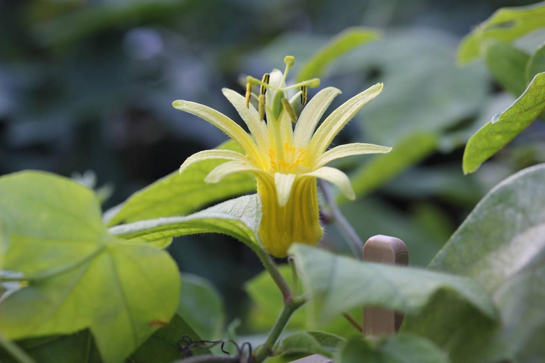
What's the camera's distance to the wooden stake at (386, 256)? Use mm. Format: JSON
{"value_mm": 222}

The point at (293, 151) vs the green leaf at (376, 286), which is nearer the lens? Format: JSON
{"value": "green leaf at (376, 286)"}

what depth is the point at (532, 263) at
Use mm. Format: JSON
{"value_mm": 201}

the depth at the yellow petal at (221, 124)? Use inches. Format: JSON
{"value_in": 9.4}

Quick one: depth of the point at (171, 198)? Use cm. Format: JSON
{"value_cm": 28.6}

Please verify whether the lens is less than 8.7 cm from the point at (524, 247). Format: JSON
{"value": false}

